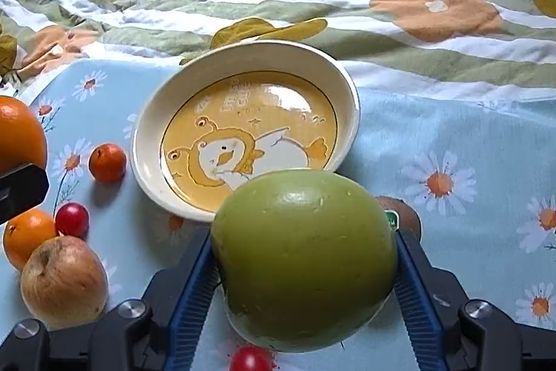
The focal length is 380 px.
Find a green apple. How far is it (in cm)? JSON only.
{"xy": [302, 242], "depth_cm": 9.2}
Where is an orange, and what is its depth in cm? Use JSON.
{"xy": [32, 228], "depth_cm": 25.3}
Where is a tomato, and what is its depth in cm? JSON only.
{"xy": [251, 368], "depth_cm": 19.3}
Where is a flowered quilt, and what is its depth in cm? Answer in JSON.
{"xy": [437, 11], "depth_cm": 72.1}
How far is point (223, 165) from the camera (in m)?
0.314
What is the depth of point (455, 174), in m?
0.287
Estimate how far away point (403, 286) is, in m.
0.098
